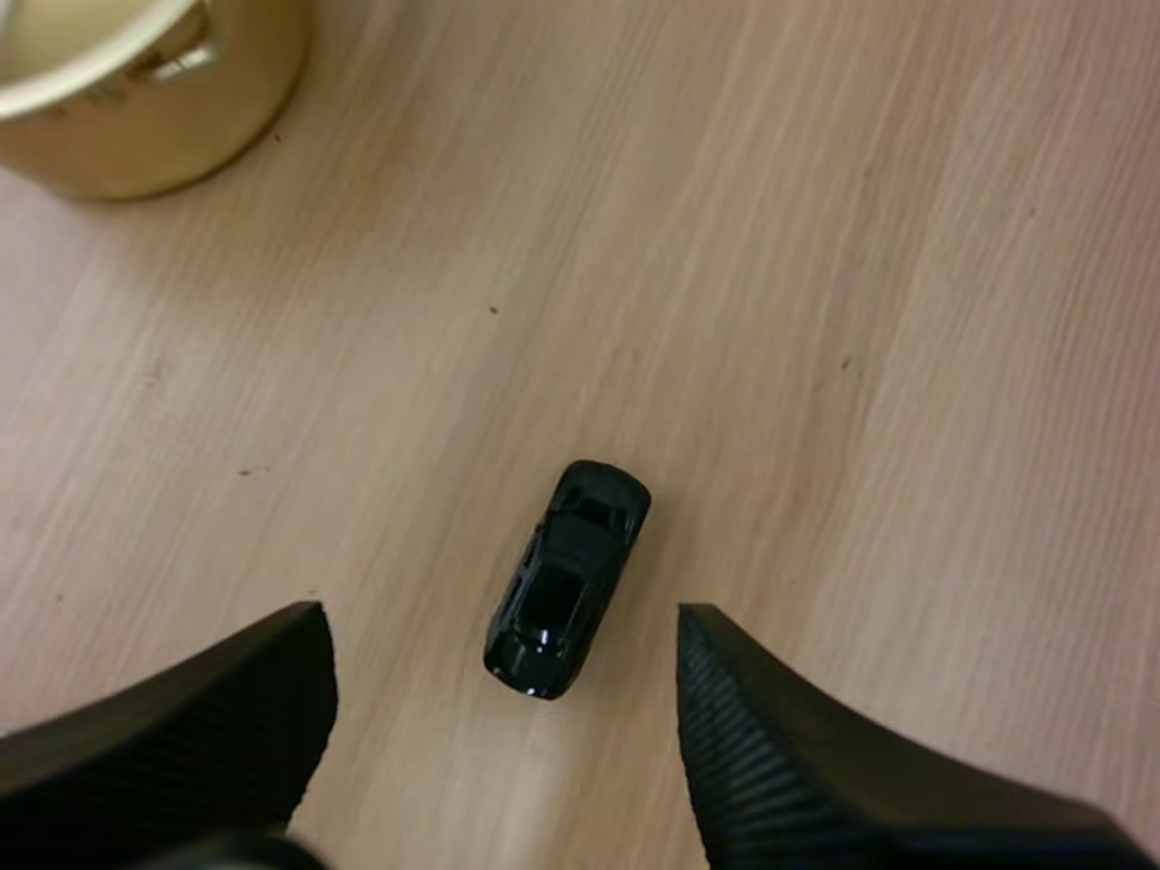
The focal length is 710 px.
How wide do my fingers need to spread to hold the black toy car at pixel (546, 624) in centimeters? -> 2.6 centimetres
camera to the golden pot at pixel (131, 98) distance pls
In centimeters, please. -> 19.1 centimetres
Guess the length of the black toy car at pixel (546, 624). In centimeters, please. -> 6.5 centimetres
